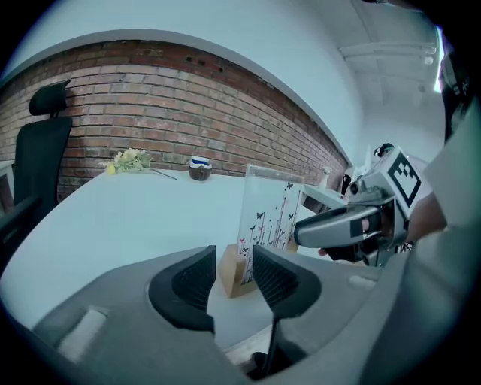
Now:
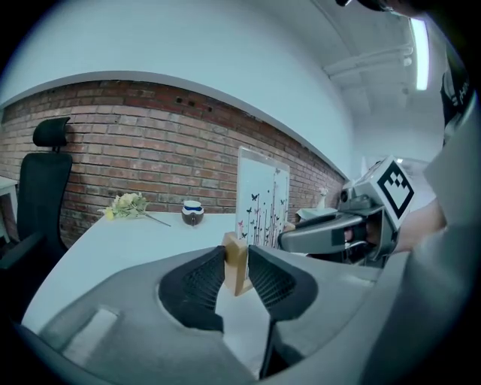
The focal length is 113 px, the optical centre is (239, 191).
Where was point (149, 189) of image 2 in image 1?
[153, 148]
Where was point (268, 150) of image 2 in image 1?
[277, 117]
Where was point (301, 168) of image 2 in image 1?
[308, 143]
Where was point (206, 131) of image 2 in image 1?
[215, 91]
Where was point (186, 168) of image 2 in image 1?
[193, 126]
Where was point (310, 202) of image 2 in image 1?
[313, 179]
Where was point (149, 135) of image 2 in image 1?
[155, 92]
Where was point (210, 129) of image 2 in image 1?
[219, 89]
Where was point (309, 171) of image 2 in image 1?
[315, 147]
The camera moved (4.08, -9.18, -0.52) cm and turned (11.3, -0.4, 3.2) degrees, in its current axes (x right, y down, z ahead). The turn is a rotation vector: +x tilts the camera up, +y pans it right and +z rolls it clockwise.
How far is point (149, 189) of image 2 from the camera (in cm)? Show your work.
Match in image 1: (153, 148)
Lens distortion: too large to triangulate
Depth by eye ≈ 54.9 cm
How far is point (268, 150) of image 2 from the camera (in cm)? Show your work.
Match in image 1: (277, 117)
Lens distortion: too large to triangulate
Depth by eye ≈ 87.7 cm
